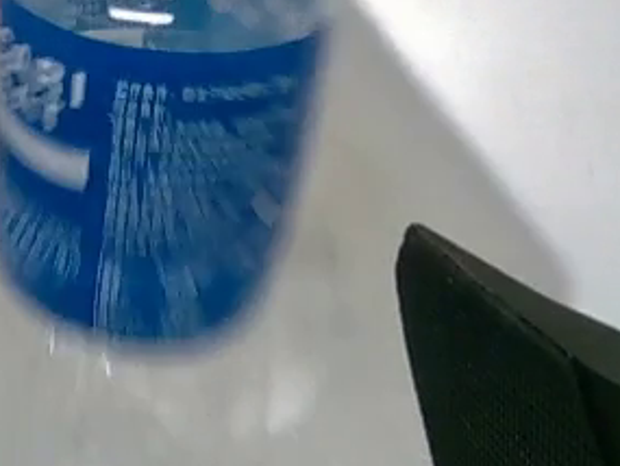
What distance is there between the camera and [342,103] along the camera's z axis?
47.7cm

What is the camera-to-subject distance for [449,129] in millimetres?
477

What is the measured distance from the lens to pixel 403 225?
47.6 cm

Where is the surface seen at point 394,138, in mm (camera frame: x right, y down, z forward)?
(45, -52, 476)

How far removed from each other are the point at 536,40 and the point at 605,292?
13.8cm

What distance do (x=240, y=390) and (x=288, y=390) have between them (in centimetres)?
2.6

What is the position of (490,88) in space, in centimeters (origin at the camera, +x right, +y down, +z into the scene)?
(9.7, -7.9, 47.7)

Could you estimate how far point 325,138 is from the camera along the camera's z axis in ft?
1.563

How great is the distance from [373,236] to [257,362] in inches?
3.66

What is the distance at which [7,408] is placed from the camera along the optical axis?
0.475 metres

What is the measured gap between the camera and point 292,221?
0.475 metres

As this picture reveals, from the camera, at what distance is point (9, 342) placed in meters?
0.476

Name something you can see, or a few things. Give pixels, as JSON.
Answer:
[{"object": "blue label", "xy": [155, 157]}]

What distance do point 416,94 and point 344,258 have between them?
0.098m

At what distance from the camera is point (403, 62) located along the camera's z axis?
0.477 metres
